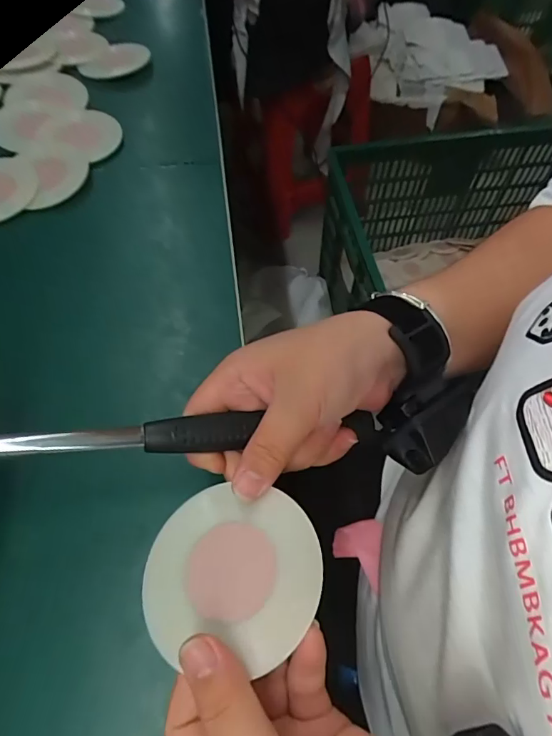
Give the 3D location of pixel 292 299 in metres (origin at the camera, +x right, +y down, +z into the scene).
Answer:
(0.041, -0.166, 1.099)

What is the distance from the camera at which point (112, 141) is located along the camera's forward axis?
0.471m

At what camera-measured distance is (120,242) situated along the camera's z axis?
415 millimetres

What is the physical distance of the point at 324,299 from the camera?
3.660 feet

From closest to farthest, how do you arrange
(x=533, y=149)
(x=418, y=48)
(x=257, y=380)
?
(x=257, y=380) < (x=533, y=149) < (x=418, y=48)

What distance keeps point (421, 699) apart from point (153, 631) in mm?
152

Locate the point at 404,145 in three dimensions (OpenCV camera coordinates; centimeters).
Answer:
(29.0, -50.5, 102.0)

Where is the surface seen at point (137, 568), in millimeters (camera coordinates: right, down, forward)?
(-82, 119, 267)

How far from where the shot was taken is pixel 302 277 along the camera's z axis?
114.3 cm

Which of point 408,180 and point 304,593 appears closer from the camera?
point 304,593

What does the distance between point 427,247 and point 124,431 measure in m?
1.160

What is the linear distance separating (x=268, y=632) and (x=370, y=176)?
1056 millimetres

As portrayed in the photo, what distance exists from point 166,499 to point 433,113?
5.036ft

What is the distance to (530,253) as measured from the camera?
0.986 ft

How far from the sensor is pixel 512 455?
188 millimetres

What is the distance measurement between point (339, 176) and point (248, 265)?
300 millimetres

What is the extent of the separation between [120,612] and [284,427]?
0.145 meters

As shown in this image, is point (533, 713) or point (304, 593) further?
point (304, 593)

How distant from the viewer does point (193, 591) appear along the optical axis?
0.698 feet

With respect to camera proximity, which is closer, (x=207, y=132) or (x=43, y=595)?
(x=43, y=595)

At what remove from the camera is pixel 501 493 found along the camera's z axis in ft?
0.625

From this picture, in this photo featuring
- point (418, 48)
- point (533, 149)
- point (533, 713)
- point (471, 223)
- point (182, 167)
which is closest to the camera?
point (533, 713)

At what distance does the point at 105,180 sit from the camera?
0.451 meters
